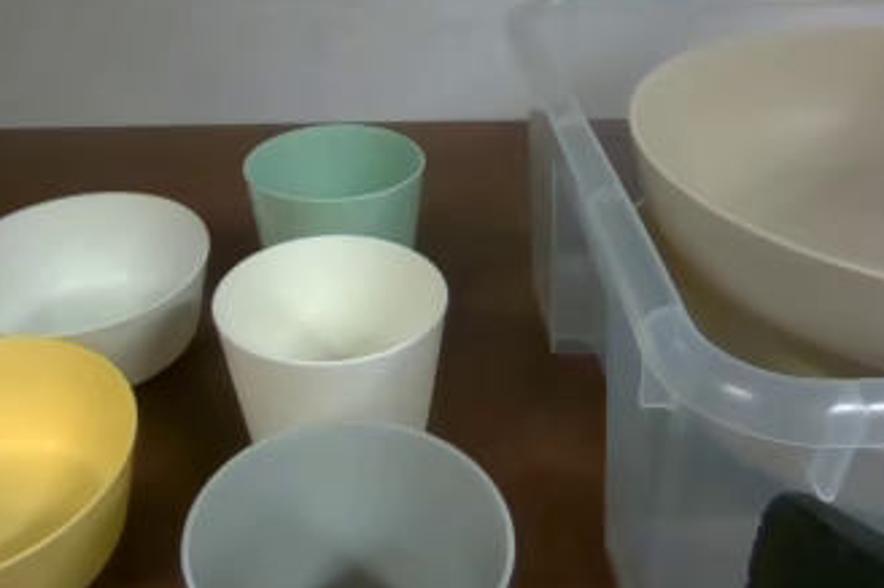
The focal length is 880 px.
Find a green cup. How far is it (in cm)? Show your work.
Pixel: (332, 176)
Edge pixels: (249, 184), (419, 184)
Size in pixels = 419 - 249 = 170 px
Real size ~ 7.6 cm
Distance from the camera = focal length * real size / size in pixels = 880 * 7.6 / 170 = 39.3 cm
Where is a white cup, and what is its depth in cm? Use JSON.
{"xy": [327, 306], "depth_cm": 33.1}
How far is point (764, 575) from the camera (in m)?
0.094
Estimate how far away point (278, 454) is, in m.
0.235
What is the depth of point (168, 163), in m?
0.589
